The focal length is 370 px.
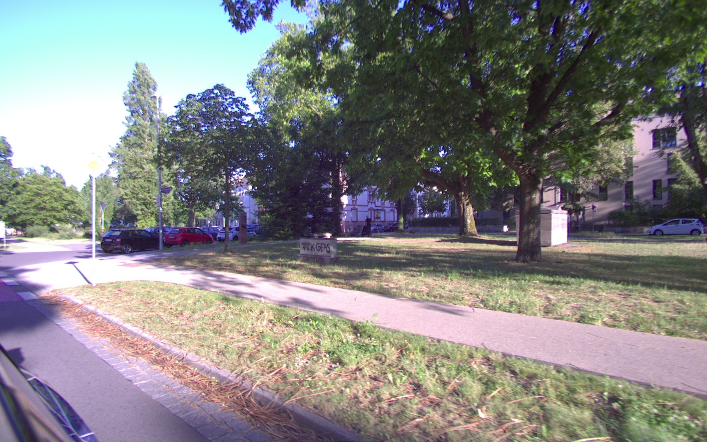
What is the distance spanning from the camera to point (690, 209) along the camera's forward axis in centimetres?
3367

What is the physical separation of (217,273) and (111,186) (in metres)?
35.5

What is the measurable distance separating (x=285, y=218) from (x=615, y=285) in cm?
2206

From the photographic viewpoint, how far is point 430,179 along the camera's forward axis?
78.4 ft

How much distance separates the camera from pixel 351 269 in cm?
936

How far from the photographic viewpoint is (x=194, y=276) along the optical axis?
31.2 feet

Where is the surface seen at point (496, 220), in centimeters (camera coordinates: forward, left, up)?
(4480, -1805, -3)

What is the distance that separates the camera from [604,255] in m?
11.5

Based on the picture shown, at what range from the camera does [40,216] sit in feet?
197

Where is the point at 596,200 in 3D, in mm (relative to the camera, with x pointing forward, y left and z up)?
(43418, -29362, 2178)

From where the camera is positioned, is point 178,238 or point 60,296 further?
point 178,238

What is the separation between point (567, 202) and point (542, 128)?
1717 inches

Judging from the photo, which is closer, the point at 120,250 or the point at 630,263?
the point at 630,263

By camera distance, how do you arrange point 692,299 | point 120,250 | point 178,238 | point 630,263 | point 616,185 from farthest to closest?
point 616,185, point 178,238, point 120,250, point 630,263, point 692,299

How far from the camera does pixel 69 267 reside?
13.1 metres

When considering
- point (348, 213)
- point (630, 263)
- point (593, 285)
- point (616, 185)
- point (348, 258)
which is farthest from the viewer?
point (348, 213)

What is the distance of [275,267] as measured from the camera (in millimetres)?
10200

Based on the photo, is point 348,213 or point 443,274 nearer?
point 443,274

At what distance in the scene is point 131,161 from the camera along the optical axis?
4349cm

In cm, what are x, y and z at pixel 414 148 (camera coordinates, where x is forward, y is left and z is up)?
(1113, -202, 210)

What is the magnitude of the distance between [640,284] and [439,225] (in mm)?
43762

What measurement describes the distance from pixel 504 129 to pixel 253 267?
7443 mm

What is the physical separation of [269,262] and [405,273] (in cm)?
483
